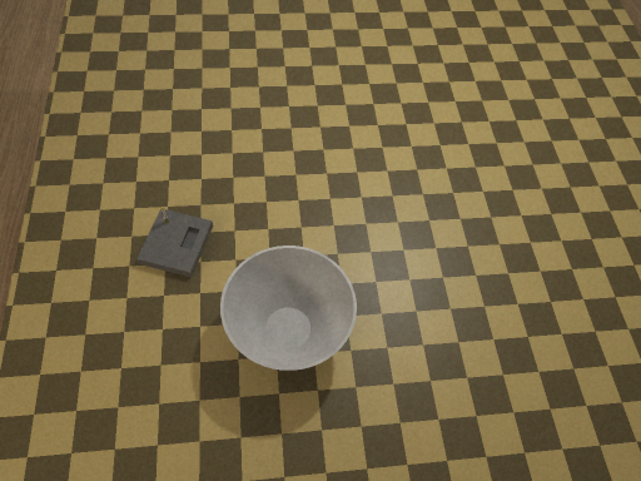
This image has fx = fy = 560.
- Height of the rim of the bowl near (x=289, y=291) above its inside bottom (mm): 78 millimetres
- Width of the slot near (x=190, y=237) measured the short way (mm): 17 millimetres
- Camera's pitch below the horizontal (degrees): 59 degrees
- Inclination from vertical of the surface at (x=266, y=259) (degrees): 25 degrees
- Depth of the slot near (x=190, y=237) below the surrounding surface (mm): 8 millimetres
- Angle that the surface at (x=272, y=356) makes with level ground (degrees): 56 degrees
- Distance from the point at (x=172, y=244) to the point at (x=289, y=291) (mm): 184 millimetres
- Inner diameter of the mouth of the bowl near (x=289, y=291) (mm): 161 millimetres
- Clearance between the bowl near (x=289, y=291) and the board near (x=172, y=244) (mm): 93 millimetres
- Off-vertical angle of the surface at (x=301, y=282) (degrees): 35 degrees
